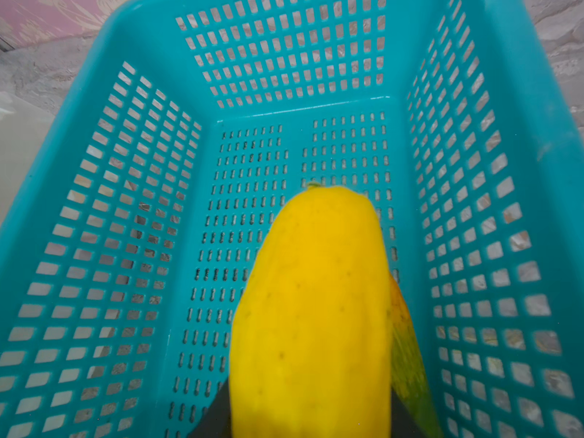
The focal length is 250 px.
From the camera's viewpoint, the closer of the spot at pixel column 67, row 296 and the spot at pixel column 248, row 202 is the spot at pixel column 67, row 296.
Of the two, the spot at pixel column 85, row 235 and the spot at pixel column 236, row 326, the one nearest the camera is the spot at pixel column 236, row 326.
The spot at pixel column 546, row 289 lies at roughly eight centimetres from the camera.
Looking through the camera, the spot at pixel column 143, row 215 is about twenty centimetres away.
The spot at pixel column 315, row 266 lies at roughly seven centimetres from the camera.
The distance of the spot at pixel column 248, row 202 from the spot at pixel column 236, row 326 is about sixteen centimetres.
